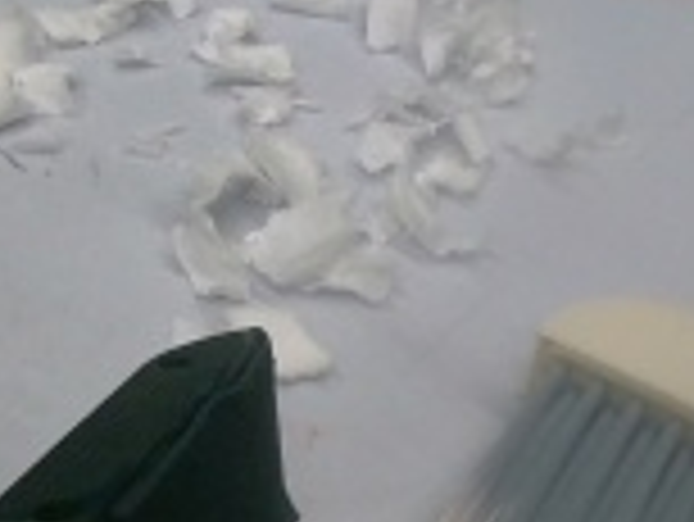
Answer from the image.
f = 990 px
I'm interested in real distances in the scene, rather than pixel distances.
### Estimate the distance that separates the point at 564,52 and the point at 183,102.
about 14cm

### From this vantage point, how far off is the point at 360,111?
about 33cm

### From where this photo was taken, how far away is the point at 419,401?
about 23cm

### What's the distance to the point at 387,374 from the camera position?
about 24cm

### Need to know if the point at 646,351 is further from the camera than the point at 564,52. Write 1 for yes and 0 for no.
0

